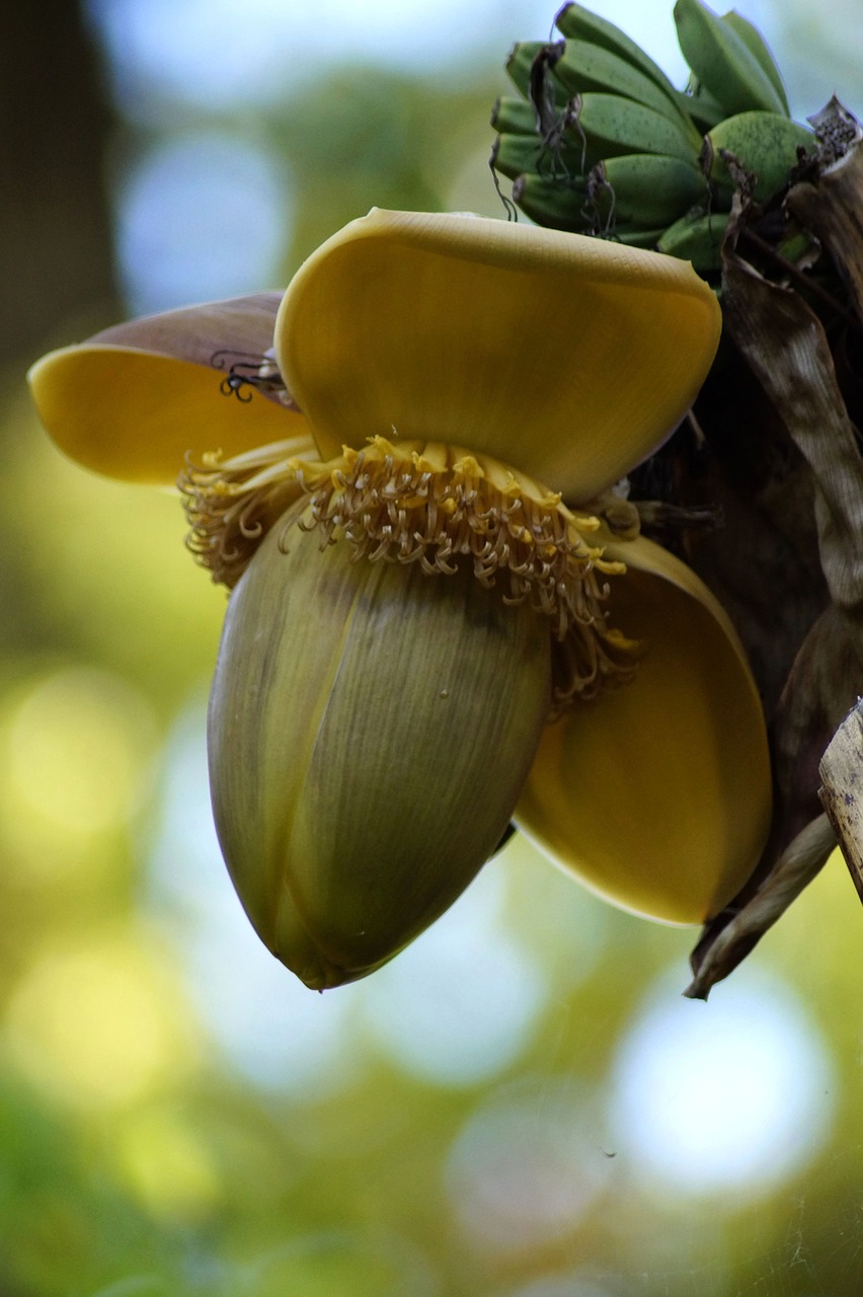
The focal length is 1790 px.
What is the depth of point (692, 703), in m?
0.53
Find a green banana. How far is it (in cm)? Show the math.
Location: (616, 195)
Edge pixels: (518, 203), (706, 186)
Size in pixels = sqrt((706 - 518)**2 + (203 - 186)**2) = 189 px
Physical size ~ 5.7 cm
Distance from the camera = focal length * physical size / size in pixels = 1790 * 5.7 / 189 = 54.0 cm
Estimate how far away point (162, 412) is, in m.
0.58
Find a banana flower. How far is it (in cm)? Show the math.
Location: (440, 574)
Edge pixels: (329, 243), (621, 904)
Size in pixels = sqrt((621 - 329)**2 + (904 - 243)**2) = 723 px
Physical size ~ 19.4 cm
Distance from the camera = focal length * physical size / size in pixels = 1790 * 19.4 / 723 = 48.0 cm
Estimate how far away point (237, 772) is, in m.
0.48
